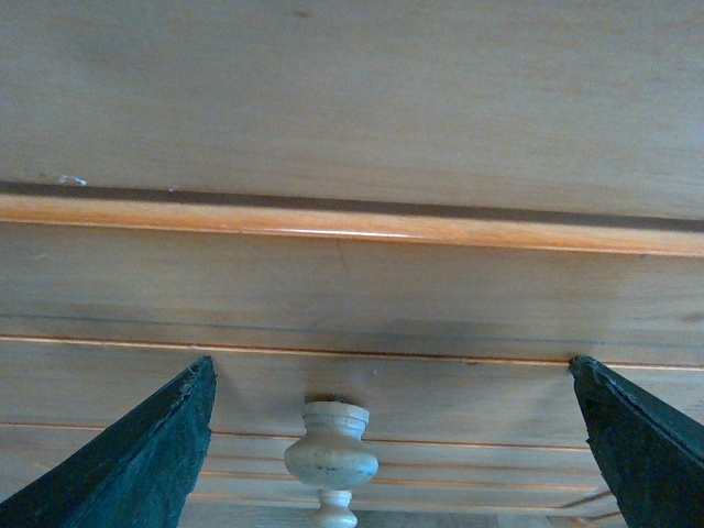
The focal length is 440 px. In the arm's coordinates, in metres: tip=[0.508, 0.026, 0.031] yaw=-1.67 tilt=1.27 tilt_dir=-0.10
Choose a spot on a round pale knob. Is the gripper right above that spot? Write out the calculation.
Round pale knob: pixel (331, 449)
Spot straight below the gripper: (387, 367)
Error right in the image ≈ -0.013 m
Error up in the image ≈ -0.011 m
Image right, in the arm's axes = (cos(yaw), sin(yaw)) = (cos(-1.67), sin(-1.67)) = (-0.099, -0.995)
Image up, in the arm's axes = (-sin(yaw), cos(yaw)) = (0.995, -0.099)
Move = error right × image right + error up × image up = -0.013 × (-0.099, -0.995) + (-0.011) × (0.995, -0.099) = (-0.010, 0.014) m
New position = tip + move = (0.508, 0.026) + (-0.010, 0.014) = (0.498, 0.040) m
Length of the move = √((-0.010)² + 0.014²) = 0.017 m
Lined up (within 0.02 m)? 0.017 < 0.02, so yes
